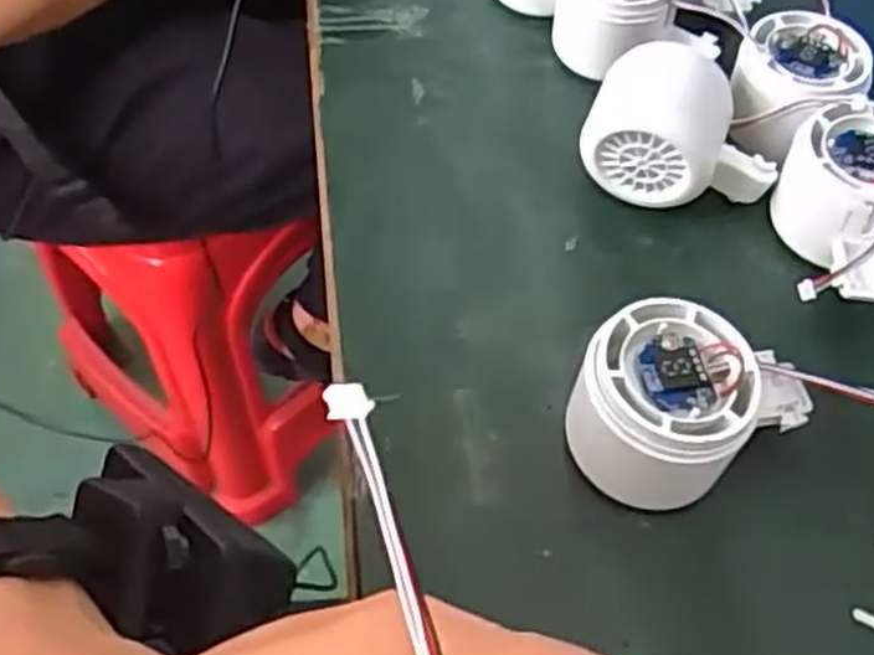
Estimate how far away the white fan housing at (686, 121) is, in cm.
40.0
